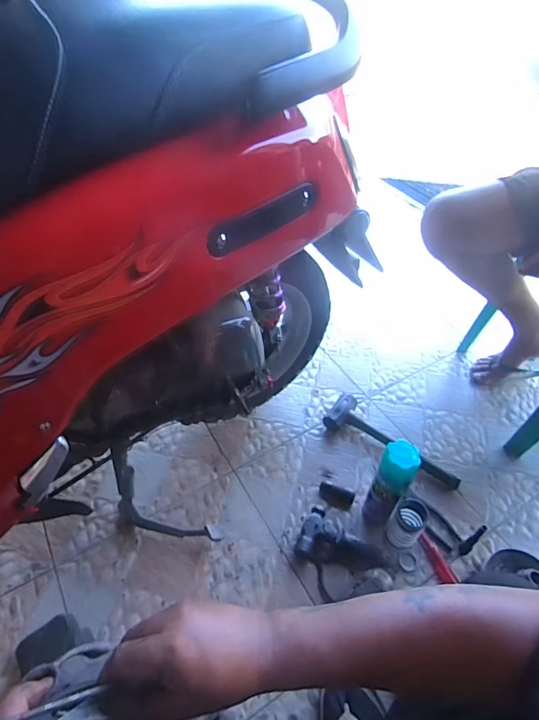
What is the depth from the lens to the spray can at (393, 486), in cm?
83.8
